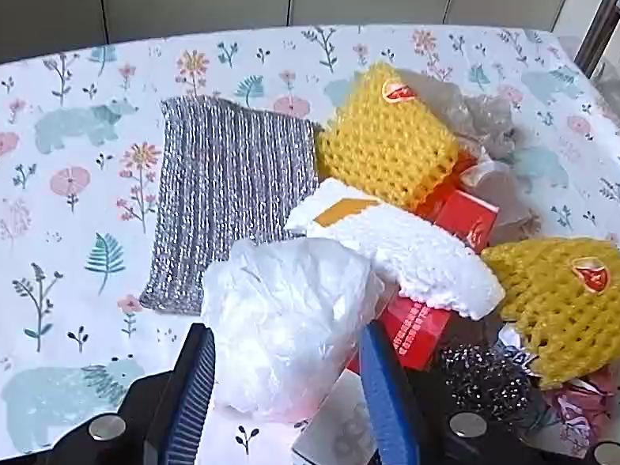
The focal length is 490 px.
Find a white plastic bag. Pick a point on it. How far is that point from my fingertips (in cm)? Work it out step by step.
Where the fingertips would meet: pixel (291, 341), depth ≈ 13.1 cm
White plastic bag: pixel (287, 310), depth ≈ 15.7 cm
Forward = object depth - fingertip depth = 15.7 - 13.1 = 2.6 cm
Right of the fingertips ≈ -0.1 cm
Down from the fingertips ≈ -0.4 cm
Total distance = sqrt(forward^2 + right^2 + down^2) = sqrt(2.6^2 + (-0.1)^2 + (-0.4)^2) = 2.6 cm
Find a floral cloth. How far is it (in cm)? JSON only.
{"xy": [15, 327], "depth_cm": 18.8}
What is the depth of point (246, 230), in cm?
22.7
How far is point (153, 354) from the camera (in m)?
0.19
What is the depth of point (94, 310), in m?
0.20
